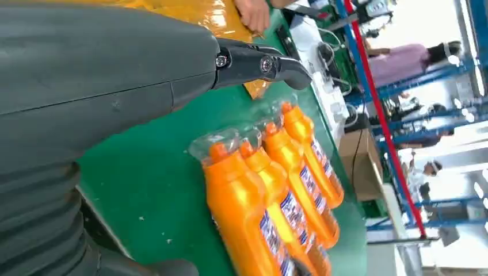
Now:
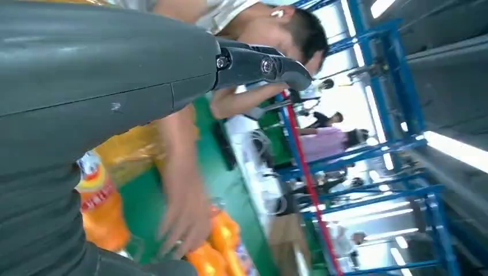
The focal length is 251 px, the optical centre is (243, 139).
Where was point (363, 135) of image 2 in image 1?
[451, 49]
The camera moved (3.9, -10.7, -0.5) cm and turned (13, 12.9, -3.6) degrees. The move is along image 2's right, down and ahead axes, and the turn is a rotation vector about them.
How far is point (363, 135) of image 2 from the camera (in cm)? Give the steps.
Same point in image 1: (451, 49)
Lens distortion: small
With the camera's turn undone = (451, 49) rotated by (-13, -12.9, 3.6) degrees = (366, 126)
Shift in y = 126 − 135 = -9 px, too small to triangulate
Estimated depth ≈ 262.3 cm
